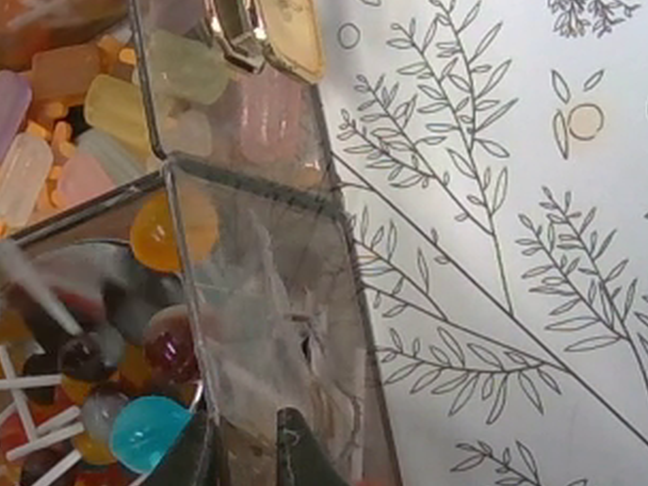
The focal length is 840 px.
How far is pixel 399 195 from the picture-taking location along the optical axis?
0.198 metres

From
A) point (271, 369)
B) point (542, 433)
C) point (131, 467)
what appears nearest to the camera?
point (271, 369)

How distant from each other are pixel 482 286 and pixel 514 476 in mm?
41

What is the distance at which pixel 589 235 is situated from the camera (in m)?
0.176

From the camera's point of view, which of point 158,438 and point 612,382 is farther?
point 158,438

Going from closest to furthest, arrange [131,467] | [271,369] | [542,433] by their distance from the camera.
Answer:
[271,369] < [542,433] < [131,467]

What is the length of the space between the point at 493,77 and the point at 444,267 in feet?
0.140

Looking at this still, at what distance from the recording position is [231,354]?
0.144 m

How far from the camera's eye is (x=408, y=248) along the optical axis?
19.5 cm

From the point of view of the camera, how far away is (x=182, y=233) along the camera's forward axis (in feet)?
0.469

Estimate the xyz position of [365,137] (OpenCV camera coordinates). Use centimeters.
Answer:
(1.0, -2.5, 20.5)

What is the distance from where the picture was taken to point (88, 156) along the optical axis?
0.232 m

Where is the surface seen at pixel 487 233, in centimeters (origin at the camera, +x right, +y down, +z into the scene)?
(3.5, -0.2, 18.7)

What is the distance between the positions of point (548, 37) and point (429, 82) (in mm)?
27

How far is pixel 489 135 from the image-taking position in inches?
7.46

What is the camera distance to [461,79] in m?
0.194

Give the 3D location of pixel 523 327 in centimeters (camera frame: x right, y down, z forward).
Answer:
(4.2, 1.8, 18.0)

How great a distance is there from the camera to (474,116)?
0.629ft

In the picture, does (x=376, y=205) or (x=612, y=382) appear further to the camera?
(x=376, y=205)

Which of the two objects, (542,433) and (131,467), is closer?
(542,433)

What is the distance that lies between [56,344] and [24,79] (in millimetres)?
81

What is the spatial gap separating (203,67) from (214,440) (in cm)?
7.6
